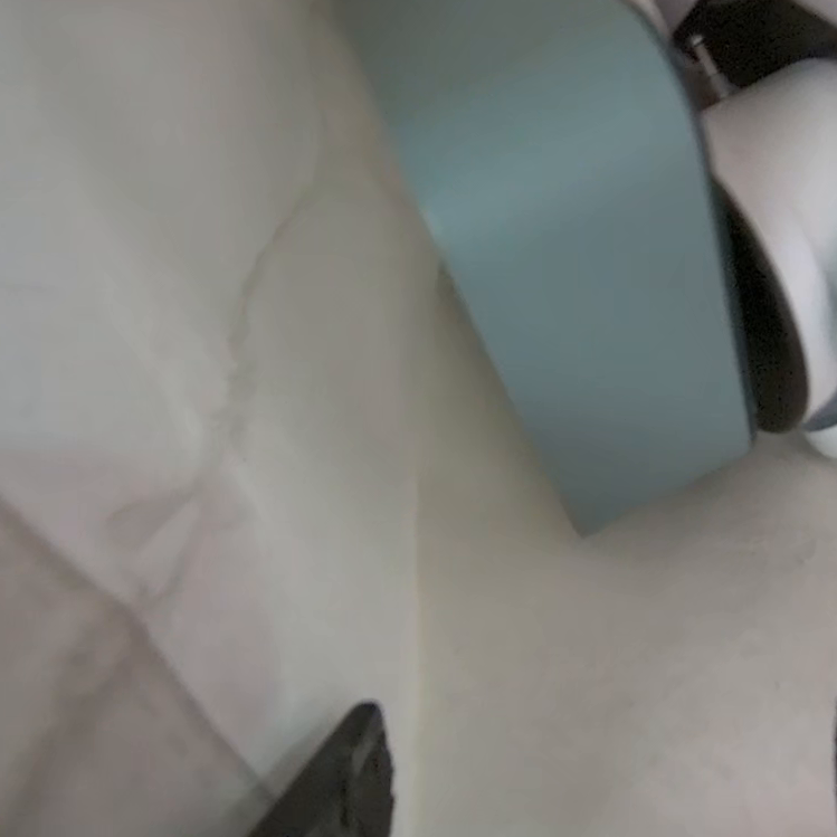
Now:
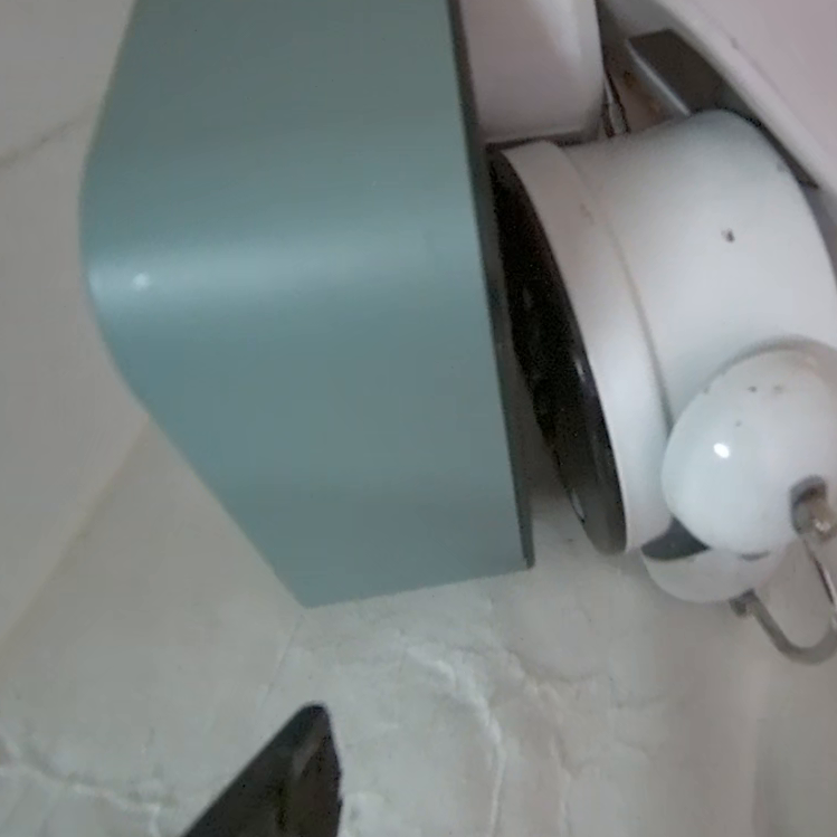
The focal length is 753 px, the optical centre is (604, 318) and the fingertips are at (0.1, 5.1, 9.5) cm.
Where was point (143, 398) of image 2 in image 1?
[470, 319]
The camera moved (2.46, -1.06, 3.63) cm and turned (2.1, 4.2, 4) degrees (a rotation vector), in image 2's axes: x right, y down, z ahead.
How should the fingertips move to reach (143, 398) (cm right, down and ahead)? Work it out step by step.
Same point in image 1: (470, 319)
Lens distortion: small
Without the rotation = (470, 319) rotated by (-2.1, -4.2, -4) degrees = (413, 358)
Shift in x = 413 − 143 = 270 px
Pixels from centre = 413 − 604 = -191 px
Depth = (focal length × move right − pixels from centre × move ahead) ÷ shift = (753 × 2.46 − (-191) × 3.63) ÷ 270 = (1852.38 − (-693.33)) ÷ 270 = 2545.71 ÷ 270 = 9.4 cm
Right of the camera = (x − centre x) × depth ÷ focal length = (143 − 604) × 9.4 ÷ 753 = -5.8 cm
Down from the camera = (y − centre y) × depth ÷ focal length = (398 − 318) × 9.4 ÷ 753 = 1.0 cm
Offset = (right, down, depth) − fingertips = (-5.8, 1.0, 9.4) − (0.1, 5.1, 9.5) = (-5.9, -4.1, -0.1) cm
Would the fingertips close on that exact spot? no
